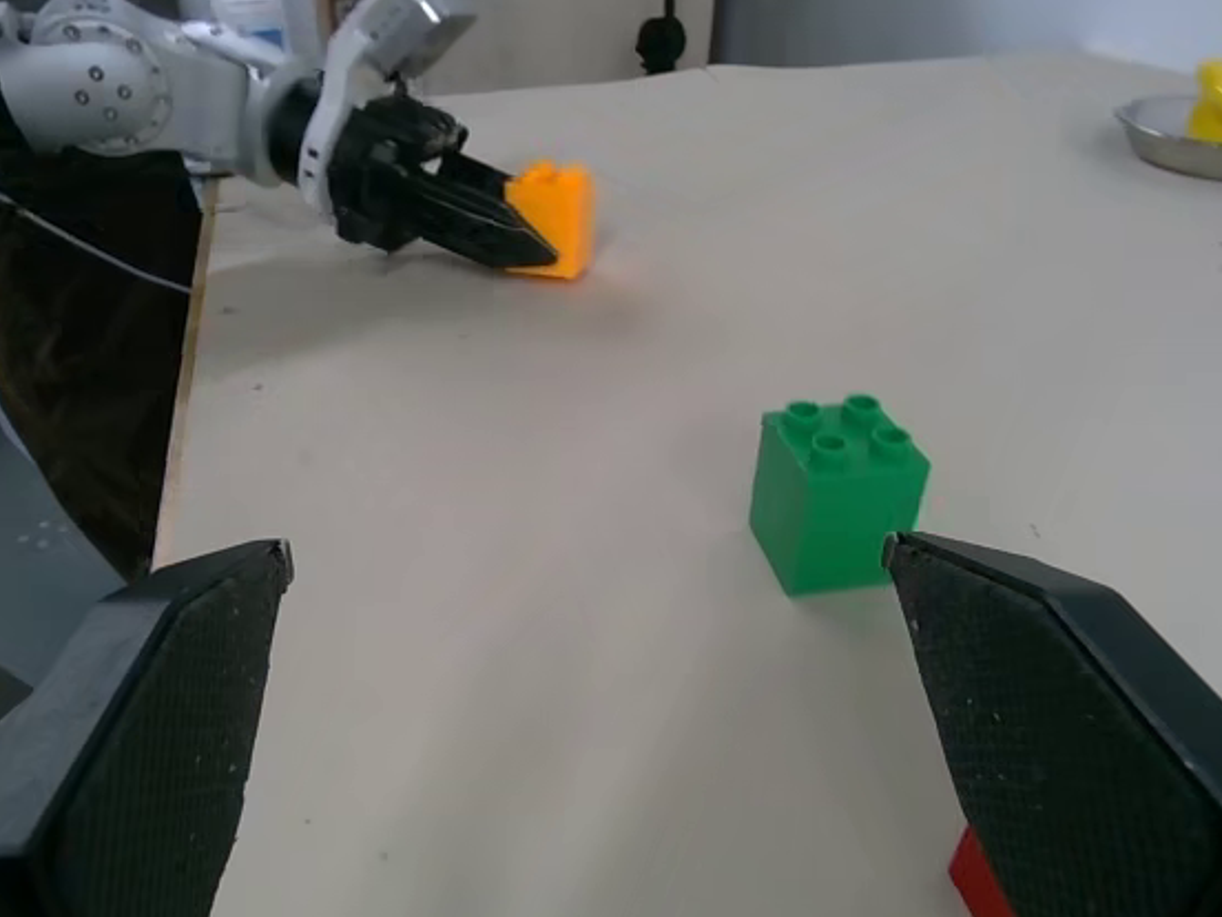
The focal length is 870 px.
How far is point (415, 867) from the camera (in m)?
0.171
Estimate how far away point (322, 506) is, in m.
0.267
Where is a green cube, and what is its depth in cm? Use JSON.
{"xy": [840, 492], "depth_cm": 21.5}
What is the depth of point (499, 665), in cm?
21.3
